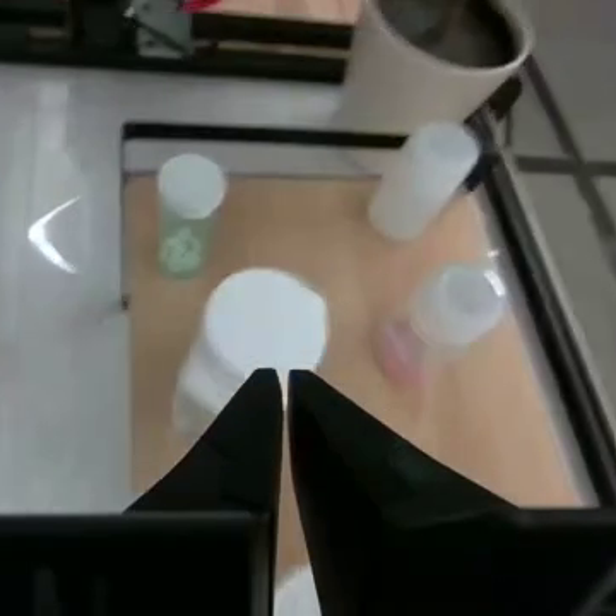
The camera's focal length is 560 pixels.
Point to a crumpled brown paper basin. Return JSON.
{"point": null}
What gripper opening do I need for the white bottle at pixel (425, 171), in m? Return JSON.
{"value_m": 0.034}
